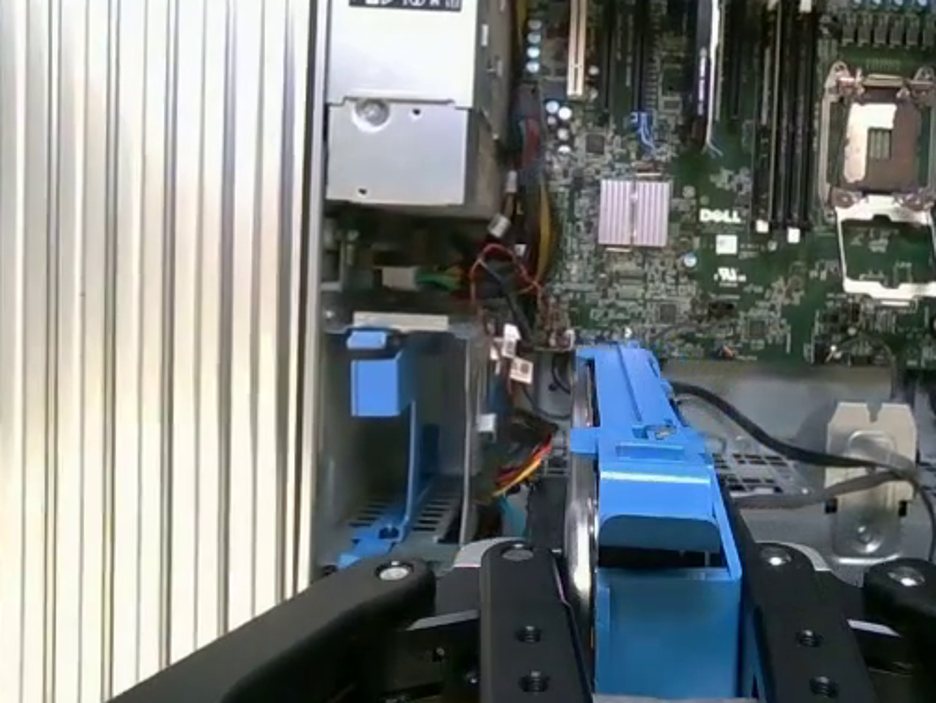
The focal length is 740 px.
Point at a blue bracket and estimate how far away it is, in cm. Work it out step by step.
Location: (668, 571)
Endpoints: (598, 528), (726, 515)
Size in pixels = √((726 - 598)² + (528 - 515)²) = 129 px
Physical size ≈ 1.9 cm
Distance from the camera = focal length · physical size / size in pixels = 740 · 1.9 / 129 = 10.9 cm
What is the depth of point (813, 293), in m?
0.481
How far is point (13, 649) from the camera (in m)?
0.514
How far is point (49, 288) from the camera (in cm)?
51.3
